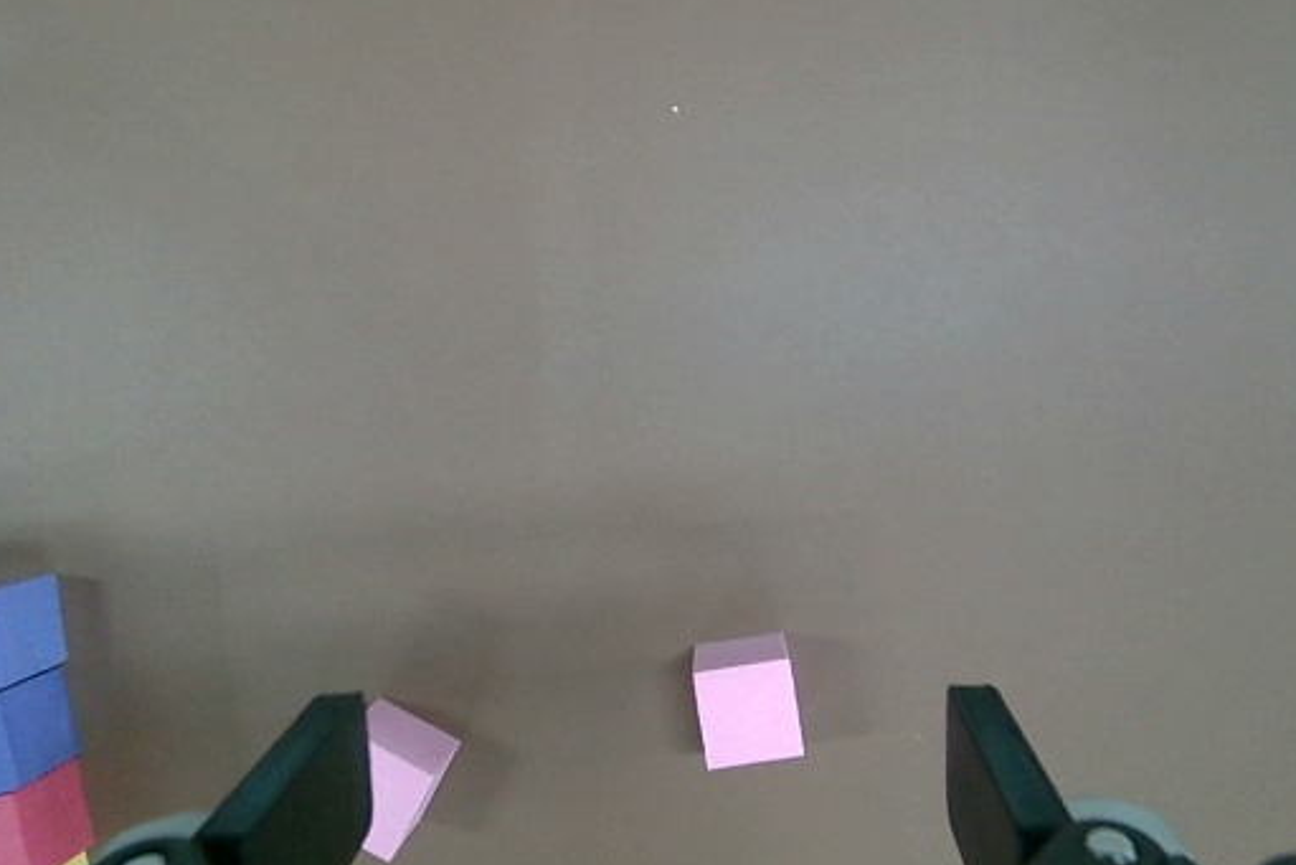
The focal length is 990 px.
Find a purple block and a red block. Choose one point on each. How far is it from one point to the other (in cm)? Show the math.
Purple block: pixel (744, 676), depth ≈ 59.7 cm
Red block: pixel (3, 840), depth ≈ 60.4 cm
Offset across the image ≈ 47.1 cm
Depth offset = 60.4 - 59.7 = 0.7 cm
Straight-line distance = sqrt(offset across the image^2 + depth offset^2) = sqrt(47.1^2 + 0.7^2) = 47.1 cm
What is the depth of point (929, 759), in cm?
65.4
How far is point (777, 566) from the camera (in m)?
0.659
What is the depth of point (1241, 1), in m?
0.665
